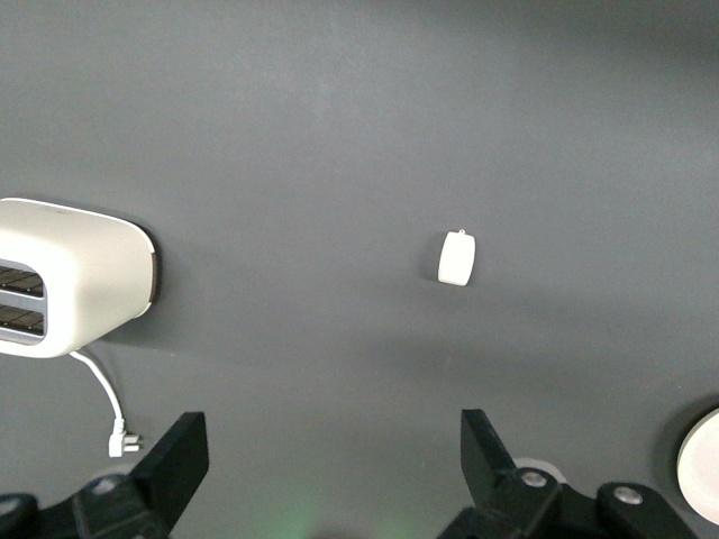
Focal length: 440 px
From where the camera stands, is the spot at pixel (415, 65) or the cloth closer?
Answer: Not in the image
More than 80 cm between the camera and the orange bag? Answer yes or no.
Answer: Not in the image
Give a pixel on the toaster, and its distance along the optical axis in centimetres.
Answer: (69, 276), 42 cm
